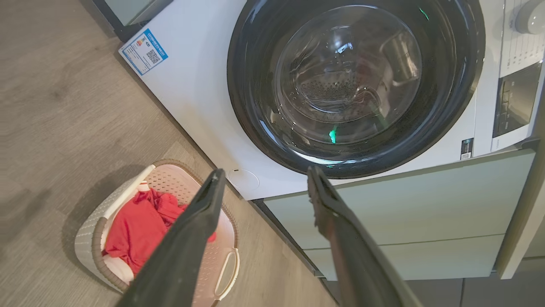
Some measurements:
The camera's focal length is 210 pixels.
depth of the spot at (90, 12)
48.4 cm
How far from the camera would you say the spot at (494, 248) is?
75.8 cm
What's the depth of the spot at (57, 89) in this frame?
39.4 cm
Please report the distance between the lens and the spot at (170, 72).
50.4 cm
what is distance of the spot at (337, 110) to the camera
50.5 cm
